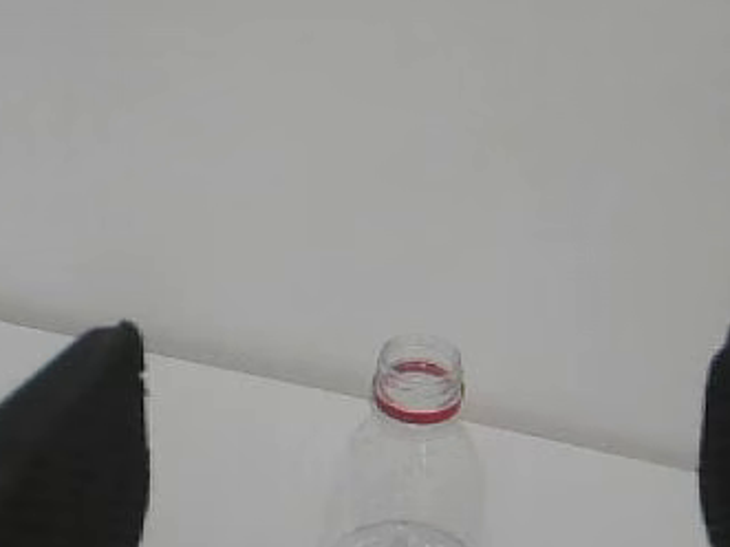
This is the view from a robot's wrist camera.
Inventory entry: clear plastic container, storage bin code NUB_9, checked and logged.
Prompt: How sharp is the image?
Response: Slightly soft and grainy

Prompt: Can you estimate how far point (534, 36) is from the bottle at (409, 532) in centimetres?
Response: 28.5

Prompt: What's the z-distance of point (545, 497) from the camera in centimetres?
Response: 65.4

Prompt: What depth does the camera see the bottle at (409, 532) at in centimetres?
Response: 38.8

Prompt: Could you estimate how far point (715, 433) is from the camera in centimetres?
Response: 11.5

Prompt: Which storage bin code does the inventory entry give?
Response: The storage bin code is NUB_9.

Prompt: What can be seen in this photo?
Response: A clear plastic bottle with a red ring on its neck stands on a white surface by a pale wall, with dark gripper fingers at the left and right edges.

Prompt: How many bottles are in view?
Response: There is one bottle.

